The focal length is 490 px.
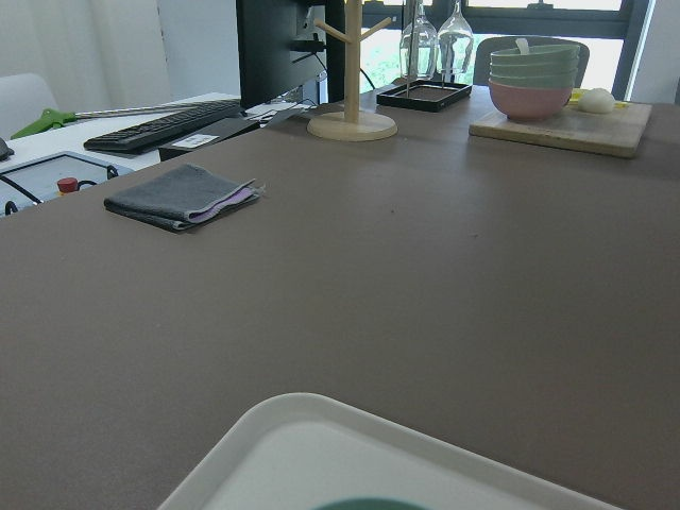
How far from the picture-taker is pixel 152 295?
0.384 metres

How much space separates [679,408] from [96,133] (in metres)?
1.257

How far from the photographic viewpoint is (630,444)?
25.8 cm

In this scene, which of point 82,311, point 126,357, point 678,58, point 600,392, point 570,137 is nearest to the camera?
point 600,392

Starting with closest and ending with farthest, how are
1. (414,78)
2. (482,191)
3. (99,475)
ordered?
1. (99,475)
2. (482,191)
3. (414,78)

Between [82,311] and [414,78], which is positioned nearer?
[82,311]

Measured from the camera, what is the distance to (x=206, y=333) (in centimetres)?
34.3

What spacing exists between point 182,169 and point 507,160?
428mm

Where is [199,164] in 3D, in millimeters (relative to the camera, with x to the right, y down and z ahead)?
(-190, -126, 663)

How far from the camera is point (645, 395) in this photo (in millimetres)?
289

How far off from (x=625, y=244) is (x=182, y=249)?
0.409 metres

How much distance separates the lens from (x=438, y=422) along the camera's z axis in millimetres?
273

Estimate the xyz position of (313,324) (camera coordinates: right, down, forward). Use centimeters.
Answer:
(-1.9, 4.7, 35.2)

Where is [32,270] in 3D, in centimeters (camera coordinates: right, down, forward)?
(-26.2, 1.1, 41.9)

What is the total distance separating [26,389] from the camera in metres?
0.295

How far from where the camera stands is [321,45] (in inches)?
41.91

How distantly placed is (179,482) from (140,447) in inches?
1.30

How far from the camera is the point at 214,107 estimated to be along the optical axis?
1300 millimetres

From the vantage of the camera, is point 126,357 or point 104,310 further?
point 104,310

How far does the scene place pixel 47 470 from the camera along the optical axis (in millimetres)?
245

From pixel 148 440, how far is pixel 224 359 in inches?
2.76

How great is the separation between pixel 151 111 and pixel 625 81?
1.908 m

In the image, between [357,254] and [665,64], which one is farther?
[665,64]
